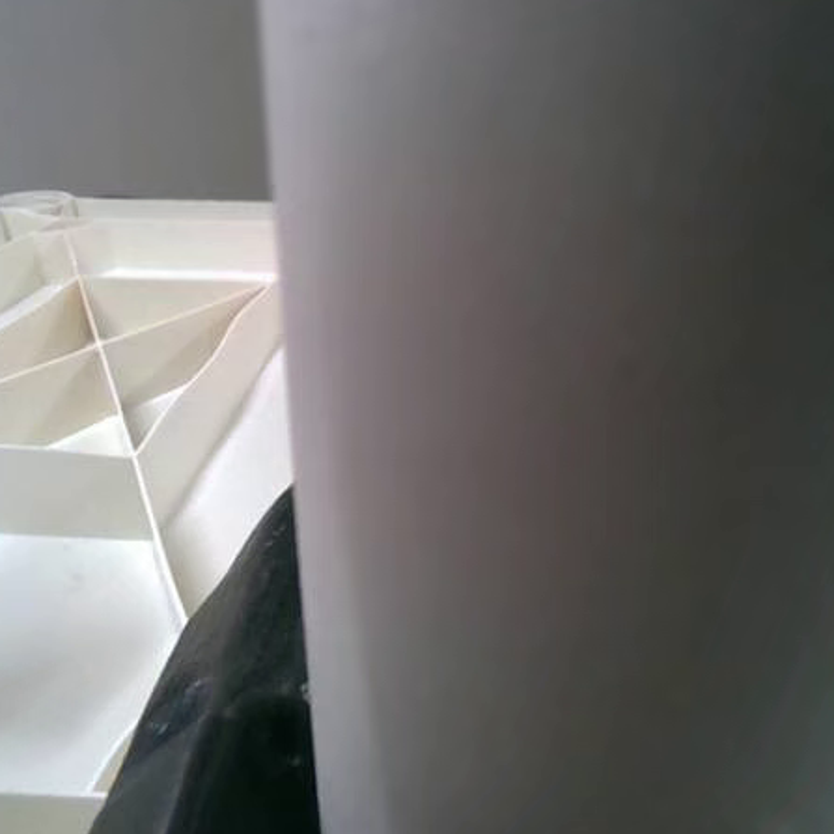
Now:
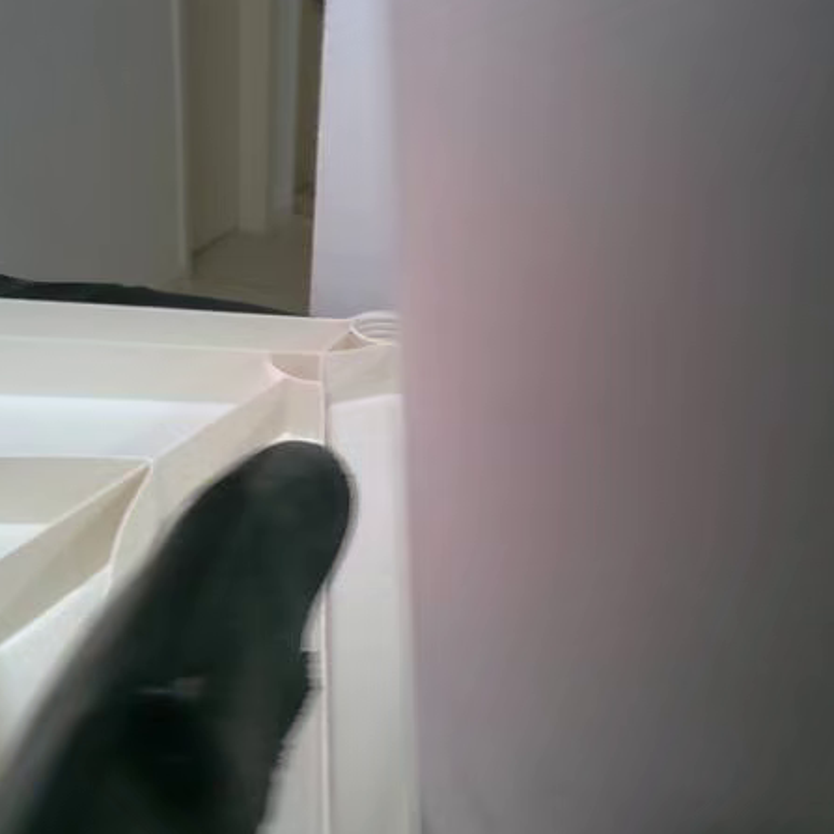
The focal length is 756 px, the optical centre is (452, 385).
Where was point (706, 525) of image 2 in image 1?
out of view
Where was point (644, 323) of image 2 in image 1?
out of view
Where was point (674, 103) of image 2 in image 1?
out of view
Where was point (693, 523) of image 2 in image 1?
out of view
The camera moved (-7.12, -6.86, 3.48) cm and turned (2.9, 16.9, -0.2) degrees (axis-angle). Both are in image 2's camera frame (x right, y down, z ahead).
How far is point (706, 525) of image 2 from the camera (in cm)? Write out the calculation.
Same point in image 1: out of view, so can't triangulate
Depth ≈ 4.4 cm
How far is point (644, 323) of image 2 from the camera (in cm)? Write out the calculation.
Same point in image 1: out of view, so can't triangulate
Depth ≈ 4.2 cm
